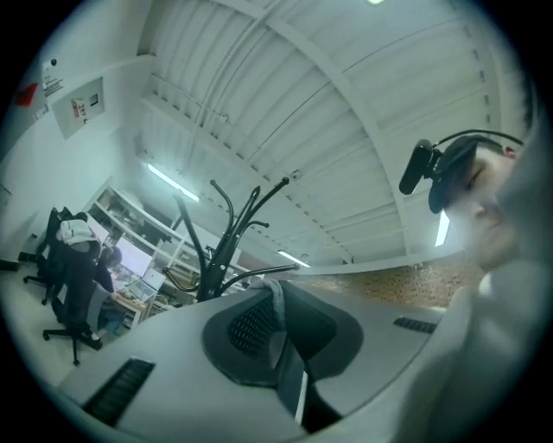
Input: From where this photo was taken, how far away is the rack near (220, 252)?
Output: 1.0 feet
